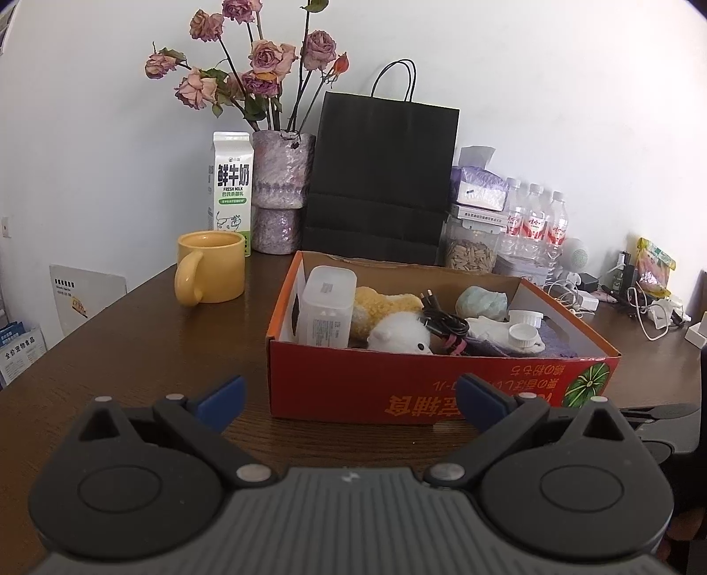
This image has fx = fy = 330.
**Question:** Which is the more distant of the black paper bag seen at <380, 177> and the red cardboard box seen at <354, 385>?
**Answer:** Comparing how far the black paper bag seen at <380, 177> and the red cardboard box seen at <354, 385> are from the camera, the farther is the black paper bag.

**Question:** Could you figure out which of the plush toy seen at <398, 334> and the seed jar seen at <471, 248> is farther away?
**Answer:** For the plush toy seen at <398, 334> versus the seed jar seen at <471, 248>, the deeper object is the seed jar.

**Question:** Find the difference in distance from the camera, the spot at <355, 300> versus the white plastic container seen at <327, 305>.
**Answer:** The spot at <355, 300> is farther from the camera than the white plastic container seen at <327, 305> by 9.9 centimetres.

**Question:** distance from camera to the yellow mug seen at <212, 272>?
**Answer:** The estimated depth of the yellow mug seen at <212, 272> from the camera is 38.5 centimetres.

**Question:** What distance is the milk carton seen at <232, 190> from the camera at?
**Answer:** From the lens, the milk carton seen at <232, 190> is about 53.6 centimetres away.

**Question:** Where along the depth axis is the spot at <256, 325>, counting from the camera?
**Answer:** The camera's distance to the spot at <256, 325> comes out to 36.8 centimetres.

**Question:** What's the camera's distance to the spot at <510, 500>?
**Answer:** The range from the camera to the spot at <510, 500> is 4.7 centimetres.

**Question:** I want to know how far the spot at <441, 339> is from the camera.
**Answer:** From the lens, the spot at <441, 339> is about 31.1 centimetres away.

